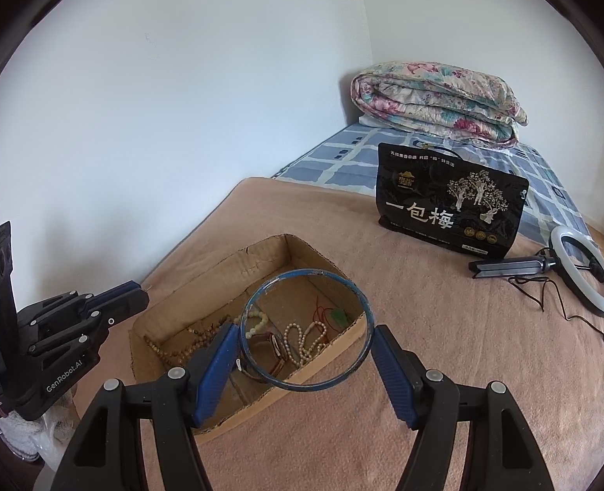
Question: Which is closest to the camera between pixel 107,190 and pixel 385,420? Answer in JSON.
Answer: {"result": "pixel 385,420"}

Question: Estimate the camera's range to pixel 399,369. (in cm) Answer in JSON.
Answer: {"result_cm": 7.3}

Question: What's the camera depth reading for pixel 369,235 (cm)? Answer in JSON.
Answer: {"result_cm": 39.6}

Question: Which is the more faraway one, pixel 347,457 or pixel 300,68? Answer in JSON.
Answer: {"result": "pixel 300,68"}

